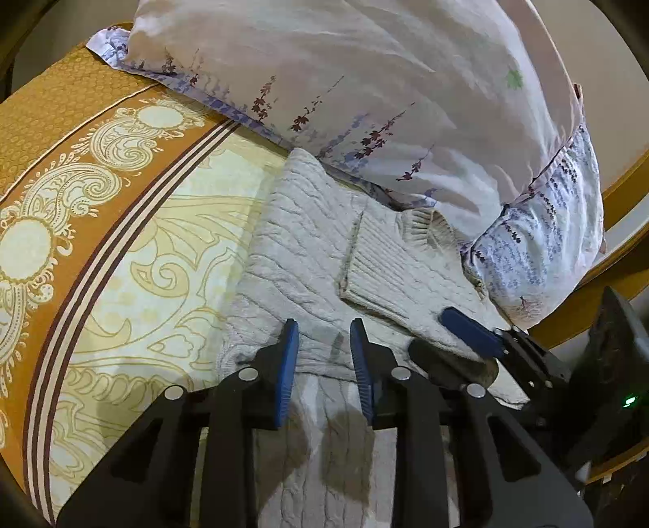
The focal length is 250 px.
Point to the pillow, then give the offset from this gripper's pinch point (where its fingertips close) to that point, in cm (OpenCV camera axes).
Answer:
(365, 102), offset (3.4, -16.4, 3.7)

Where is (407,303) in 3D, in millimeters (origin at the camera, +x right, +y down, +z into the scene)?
(64, 30, 181)

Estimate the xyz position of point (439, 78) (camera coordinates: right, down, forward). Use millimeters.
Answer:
(93, -147, 143)

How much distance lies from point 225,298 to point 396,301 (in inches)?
4.56

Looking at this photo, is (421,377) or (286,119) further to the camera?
(286,119)

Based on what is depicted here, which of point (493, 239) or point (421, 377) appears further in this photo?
point (493, 239)

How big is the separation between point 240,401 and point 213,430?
0.013m

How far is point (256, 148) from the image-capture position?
0.199 metres

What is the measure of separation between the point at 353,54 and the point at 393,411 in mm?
209

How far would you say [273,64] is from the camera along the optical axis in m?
0.141

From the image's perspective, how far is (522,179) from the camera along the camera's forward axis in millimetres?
245

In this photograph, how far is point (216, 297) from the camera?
0.118m

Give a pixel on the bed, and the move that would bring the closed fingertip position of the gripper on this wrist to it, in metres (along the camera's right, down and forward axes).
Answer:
(134, 228), offset (-0.100, -0.054, -0.026)

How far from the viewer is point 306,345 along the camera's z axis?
124 millimetres

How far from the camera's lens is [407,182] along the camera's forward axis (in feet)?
0.778

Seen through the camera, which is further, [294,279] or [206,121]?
[206,121]

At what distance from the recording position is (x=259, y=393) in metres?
0.070

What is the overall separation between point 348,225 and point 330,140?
3.24 inches

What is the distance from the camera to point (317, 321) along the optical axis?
13.4 cm
